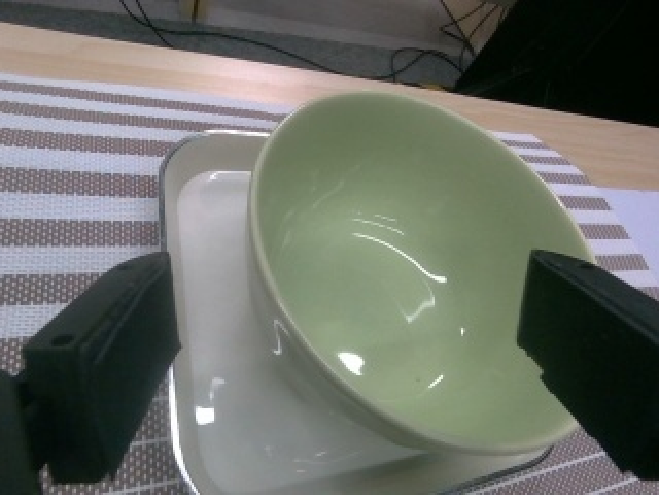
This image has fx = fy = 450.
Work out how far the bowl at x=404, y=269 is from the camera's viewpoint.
Roughly 205 mm.
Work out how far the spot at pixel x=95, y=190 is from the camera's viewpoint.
Roughly 172 mm.
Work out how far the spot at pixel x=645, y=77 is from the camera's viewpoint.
Roughly 1150 mm.
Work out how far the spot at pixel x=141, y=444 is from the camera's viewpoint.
Roughly 135 mm.
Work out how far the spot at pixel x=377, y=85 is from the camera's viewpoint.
Roughly 325 mm.
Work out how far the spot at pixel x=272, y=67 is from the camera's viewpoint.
Roughly 290 mm.
